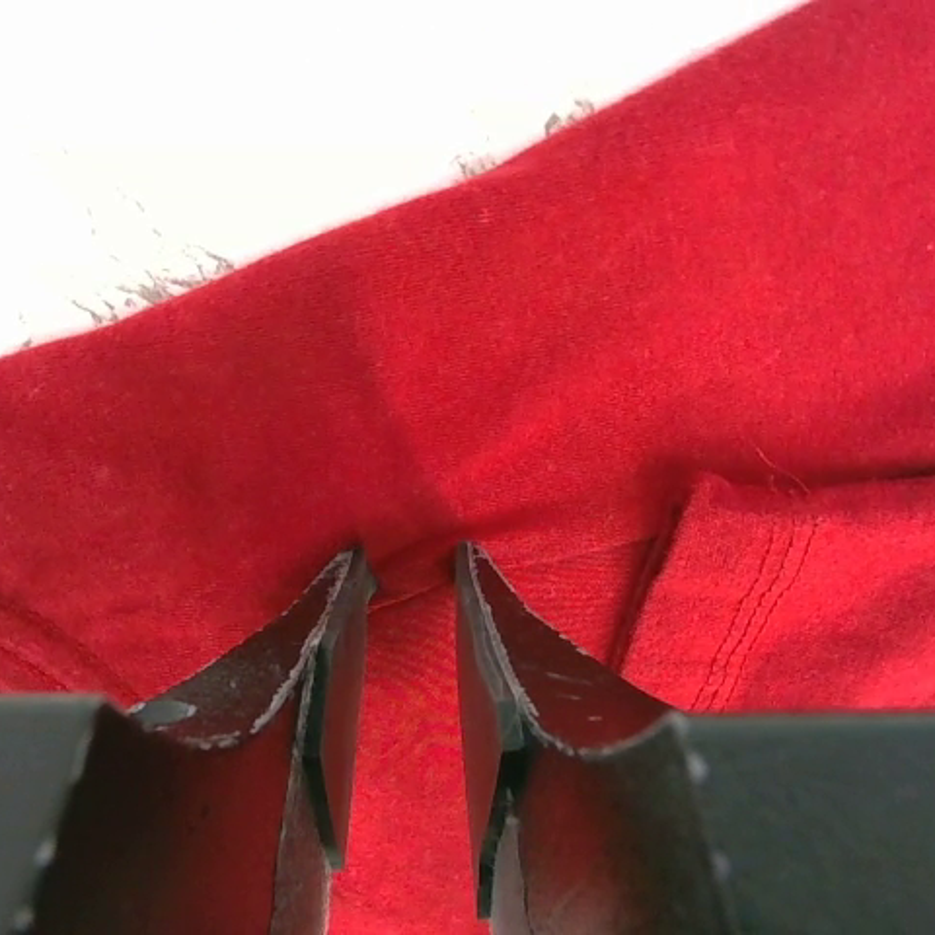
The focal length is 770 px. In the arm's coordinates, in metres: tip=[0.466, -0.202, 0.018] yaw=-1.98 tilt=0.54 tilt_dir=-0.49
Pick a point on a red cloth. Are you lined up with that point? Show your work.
Red cloth: at (696, 359)
Spot straight below the gripper: (405, 565)
Offset right in the image ≈ 0.053 m
Offset up in the image ≈ 0.039 m
Image right, in the arm's axes = (cos(yaw), sin(yaw)) = (cos(-1.98), sin(-1.98)) = (-0.398, -0.917)
Image up, in the arm's axes = (-sin(yaw), cos(yaw)) = (0.917, -0.398)
Move = offset right × image right + offset up × image up = 0.053 × (-0.398, -0.917) + 0.039 × (0.917, -0.398) = (0.015, -0.064) m
Goal = tip + move = (0.466, -0.202) + (0.015, -0.064) = (0.481, -0.266) m
Length of the move = √(0.015² + (-0.064)²) = 0.066 m
Lined up (within 0.02 m)? 0.066 ≥ 0.02, so no
